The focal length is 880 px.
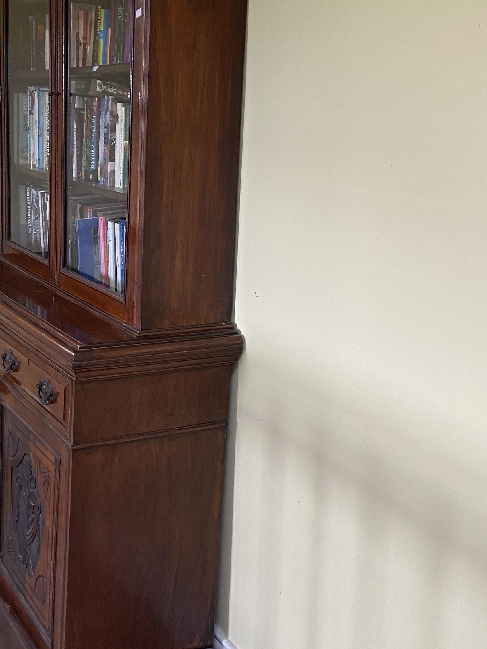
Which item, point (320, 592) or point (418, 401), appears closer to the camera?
point (418, 401)

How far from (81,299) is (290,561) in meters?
0.75

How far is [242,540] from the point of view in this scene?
6.80 feet

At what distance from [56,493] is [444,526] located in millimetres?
839

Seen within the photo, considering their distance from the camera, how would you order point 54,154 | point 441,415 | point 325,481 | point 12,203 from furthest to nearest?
point 12,203, point 54,154, point 325,481, point 441,415

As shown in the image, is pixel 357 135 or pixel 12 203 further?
pixel 12 203

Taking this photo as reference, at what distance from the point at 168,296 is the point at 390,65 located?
666 millimetres

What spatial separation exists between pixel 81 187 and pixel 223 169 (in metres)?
0.39

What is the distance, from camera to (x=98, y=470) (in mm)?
1877

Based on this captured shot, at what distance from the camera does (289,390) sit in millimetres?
1852

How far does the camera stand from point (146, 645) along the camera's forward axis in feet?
6.71

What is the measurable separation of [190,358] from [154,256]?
240mm

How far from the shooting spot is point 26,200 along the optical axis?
2.44 m

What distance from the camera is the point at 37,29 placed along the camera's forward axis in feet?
7.41

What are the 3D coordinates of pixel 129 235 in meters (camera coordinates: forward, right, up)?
(1.84, -0.24, 0.19)

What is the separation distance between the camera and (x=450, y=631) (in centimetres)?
152

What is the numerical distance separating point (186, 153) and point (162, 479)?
715mm

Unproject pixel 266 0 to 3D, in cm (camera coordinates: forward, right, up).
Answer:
(180, 5, 67)

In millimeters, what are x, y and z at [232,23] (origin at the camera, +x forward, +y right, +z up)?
(1822, -23, 634)

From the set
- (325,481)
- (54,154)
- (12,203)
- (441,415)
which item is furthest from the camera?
(12,203)

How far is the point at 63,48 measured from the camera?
2.07 m

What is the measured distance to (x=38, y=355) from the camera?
6.42 ft

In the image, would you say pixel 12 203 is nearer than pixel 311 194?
No
